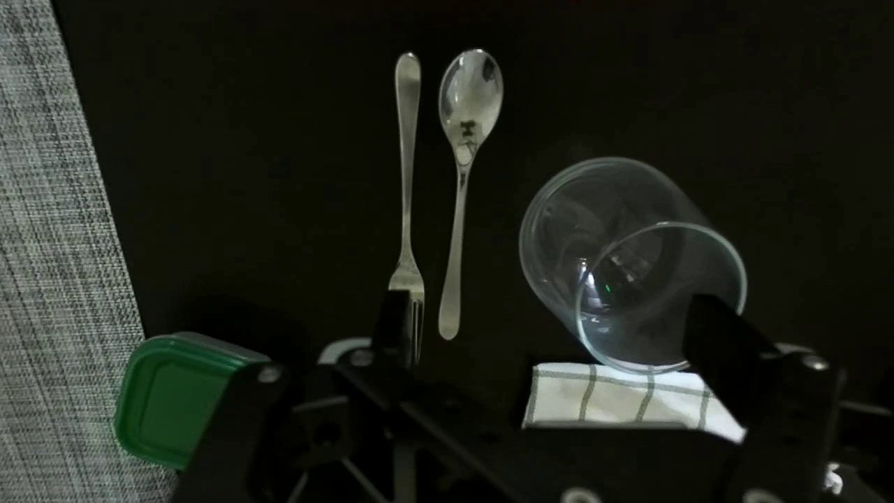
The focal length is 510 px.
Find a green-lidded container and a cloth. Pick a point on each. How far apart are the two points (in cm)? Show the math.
Green-lidded container: at (184, 364), depth ≈ 29.4 cm
Cloth: at (70, 318), depth ≈ 31.7 cm
Gap across the image ≈ 8.6 cm
Depth gap = 31.7 - 29.4 = 2.3 cm
Distance = √(gap across the image² + depth gap²) = √(8.6² + 2.3²) = 8.9 cm
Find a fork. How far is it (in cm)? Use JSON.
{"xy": [408, 91], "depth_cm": 27.3}
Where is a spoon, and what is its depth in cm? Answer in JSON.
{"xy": [470, 96], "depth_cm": 26.0}
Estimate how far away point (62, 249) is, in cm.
29.9
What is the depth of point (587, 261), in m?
0.286
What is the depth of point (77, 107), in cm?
27.1
